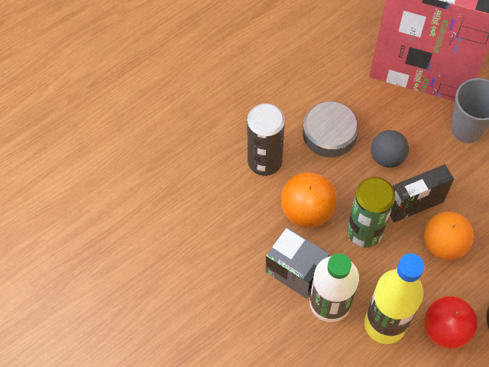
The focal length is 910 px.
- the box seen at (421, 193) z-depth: 1.28 meters
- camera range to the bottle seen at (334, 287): 1.17 meters
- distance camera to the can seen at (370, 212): 1.21 meters
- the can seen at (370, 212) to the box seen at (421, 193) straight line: 0.11 meters
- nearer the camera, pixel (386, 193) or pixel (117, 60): Pixel (386, 193)
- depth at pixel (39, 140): 1.41 meters
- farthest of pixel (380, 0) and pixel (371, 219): Pixel (380, 0)
